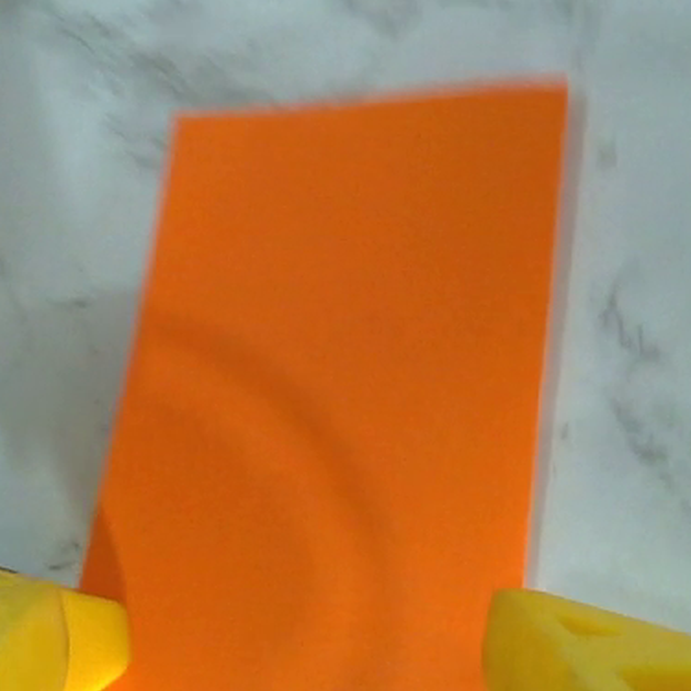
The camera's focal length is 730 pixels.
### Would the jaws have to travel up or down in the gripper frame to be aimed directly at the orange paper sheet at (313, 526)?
Down.

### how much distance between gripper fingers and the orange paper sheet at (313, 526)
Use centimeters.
7.0 cm.

